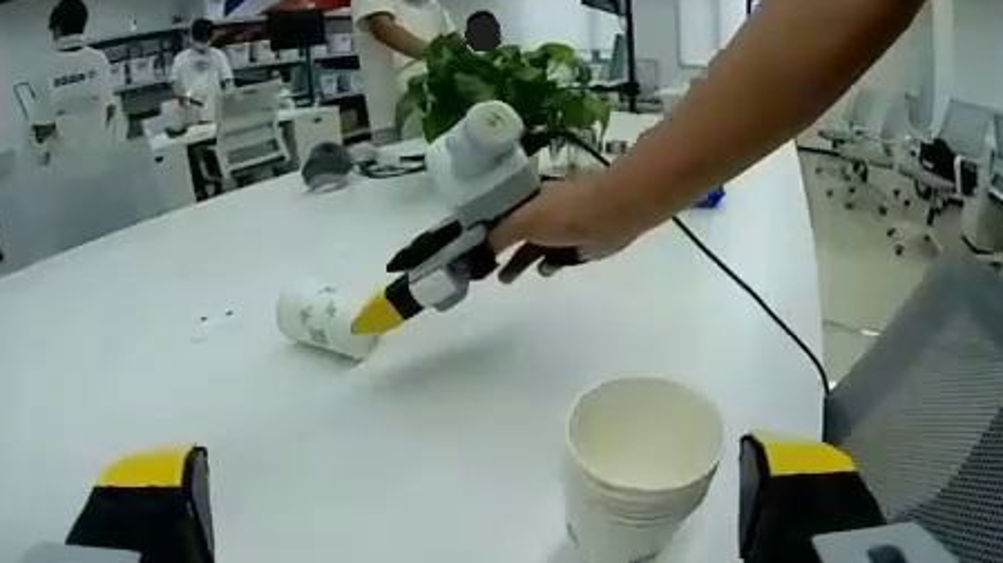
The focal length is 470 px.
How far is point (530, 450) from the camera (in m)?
0.312
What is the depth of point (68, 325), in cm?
47.8
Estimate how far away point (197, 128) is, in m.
2.972
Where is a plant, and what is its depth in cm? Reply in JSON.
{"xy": [543, 81], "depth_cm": 79.8}
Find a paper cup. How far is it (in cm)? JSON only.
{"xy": [311, 311], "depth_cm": 41.4}
